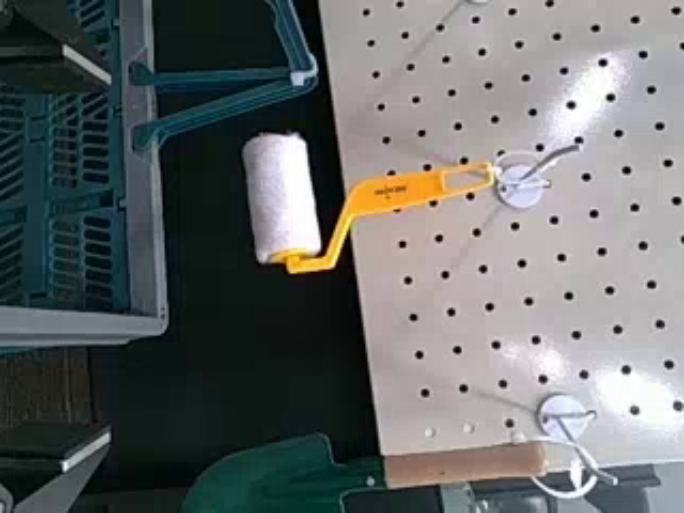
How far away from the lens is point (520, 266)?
0.356 metres

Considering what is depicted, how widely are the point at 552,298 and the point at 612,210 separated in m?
0.079

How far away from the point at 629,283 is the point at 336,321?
0.223 m

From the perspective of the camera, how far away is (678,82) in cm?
34.9

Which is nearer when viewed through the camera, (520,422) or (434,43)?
(520,422)

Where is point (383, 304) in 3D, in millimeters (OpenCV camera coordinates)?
(32, 38, 364)

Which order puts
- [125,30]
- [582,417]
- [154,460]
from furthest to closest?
1. [154,460]
2. [582,417]
3. [125,30]

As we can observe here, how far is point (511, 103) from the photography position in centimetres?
36.6

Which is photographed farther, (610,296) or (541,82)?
(541,82)

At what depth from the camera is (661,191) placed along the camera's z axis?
342mm

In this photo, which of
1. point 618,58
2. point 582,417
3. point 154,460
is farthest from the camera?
point 154,460

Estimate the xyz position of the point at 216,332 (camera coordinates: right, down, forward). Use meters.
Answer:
(-0.109, 0.066, 0.401)

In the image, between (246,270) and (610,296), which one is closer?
(610,296)

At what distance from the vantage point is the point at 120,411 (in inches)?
15.90

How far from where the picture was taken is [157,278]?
0.918ft

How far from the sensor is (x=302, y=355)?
38.8 centimetres

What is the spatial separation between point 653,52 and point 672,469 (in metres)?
0.322

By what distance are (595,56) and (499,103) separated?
0.080 meters

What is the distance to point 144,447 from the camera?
397 mm

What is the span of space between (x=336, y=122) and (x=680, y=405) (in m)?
0.332

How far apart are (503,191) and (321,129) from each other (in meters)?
0.162

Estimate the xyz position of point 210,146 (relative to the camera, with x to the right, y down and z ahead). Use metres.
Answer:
(-0.120, -0.101, 0.421)

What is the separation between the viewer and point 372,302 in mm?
366
